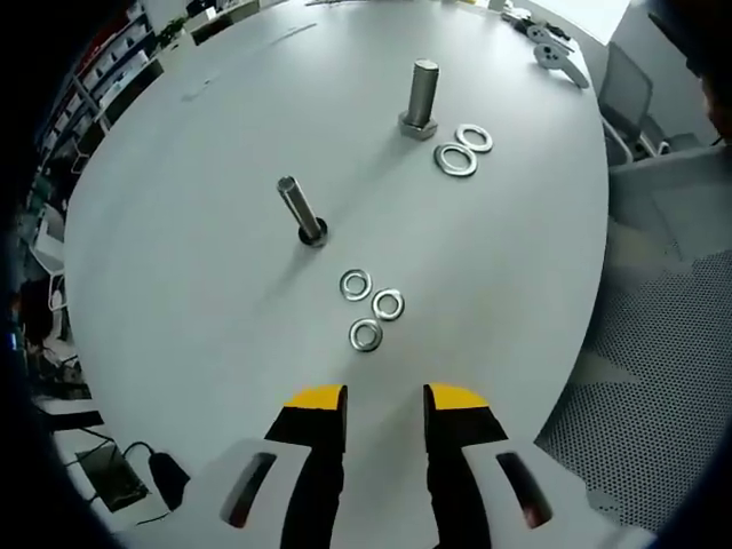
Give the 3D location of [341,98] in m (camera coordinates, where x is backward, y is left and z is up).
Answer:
(-0.184, 0.039, 0.174)

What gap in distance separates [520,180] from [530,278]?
0.278 ft

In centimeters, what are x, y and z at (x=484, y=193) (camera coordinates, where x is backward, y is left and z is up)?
(-16.0, -7.6, 6.3)

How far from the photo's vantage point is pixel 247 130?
0.582 ft

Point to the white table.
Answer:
(172, 263)

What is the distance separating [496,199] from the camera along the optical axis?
15.9cm

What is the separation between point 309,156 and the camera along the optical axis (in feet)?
0.546

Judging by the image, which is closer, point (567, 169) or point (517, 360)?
point (517, 360)

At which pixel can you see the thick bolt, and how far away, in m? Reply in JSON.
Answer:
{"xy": [421, 100], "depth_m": 0.135}

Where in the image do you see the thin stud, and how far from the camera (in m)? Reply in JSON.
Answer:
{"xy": [300, 209], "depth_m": 0.108}

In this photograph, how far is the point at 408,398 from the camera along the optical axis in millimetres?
131

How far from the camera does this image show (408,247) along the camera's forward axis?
0.150 meters

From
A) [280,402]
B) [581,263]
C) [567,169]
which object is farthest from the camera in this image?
[567,169]

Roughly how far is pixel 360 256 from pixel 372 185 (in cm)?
5.3

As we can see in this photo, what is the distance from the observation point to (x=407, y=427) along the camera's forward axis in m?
0.127

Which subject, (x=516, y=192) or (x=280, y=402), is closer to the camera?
(x=280, y=402)

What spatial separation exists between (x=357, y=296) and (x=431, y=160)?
0.115 m

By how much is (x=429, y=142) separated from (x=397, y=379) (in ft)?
0.574

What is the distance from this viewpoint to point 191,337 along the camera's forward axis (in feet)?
0.441

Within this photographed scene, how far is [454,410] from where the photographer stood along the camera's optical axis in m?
0.086
